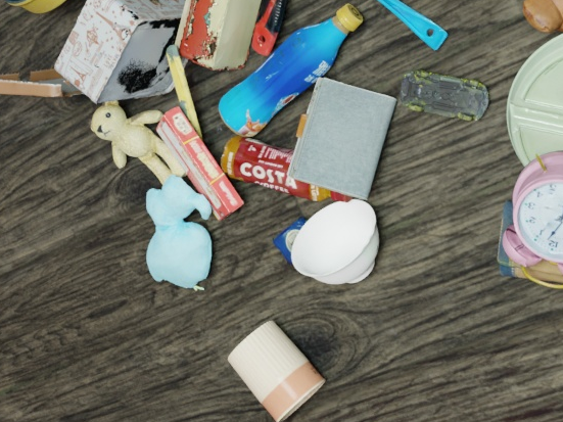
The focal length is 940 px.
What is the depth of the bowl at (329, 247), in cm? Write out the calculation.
Opposite edges: (290, 248), (378, 248)
Actual size ≈ 10.9 cm
Size in the image = 378 − 290 = 88 px
Depth = focal length × actual size ÷ size in the image = 940 × 10.9 ÷ 88 = 116.4 cm
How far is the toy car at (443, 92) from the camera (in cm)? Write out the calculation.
Opposite edges: (399, 87), (488, 104)
Actual size ≈ 10.7 cm
Size in the image = √((488 − 399)² + (104 − 87)²) = 91 px
Depth = focal length × actual size ÷ size in the image = 940 × 10.7 ÷ 91 = 110.5 cm
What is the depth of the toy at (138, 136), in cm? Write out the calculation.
Opposite edges: (96, 109), (184, 174)
Actual size ≈ 15.0 cm
Size in the image = √((184 − 96)² + (174 − 109)²) = 109 px
Depth = focal length × actual size ÷ size in the image = 940 × 15.0 ÷ 109 = 129.4 cm
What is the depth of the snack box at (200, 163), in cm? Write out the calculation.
Opposite edges: (164, 113), (232, 213)
Actual size ≈ 15.9 cm
Size in the image = √((232 − 164)² + (213 − 113)²) = 121 px
Depth = focal length × actual size ÷ size in the image = 940 × 15.9 ÷ 121 = 123.5 cm
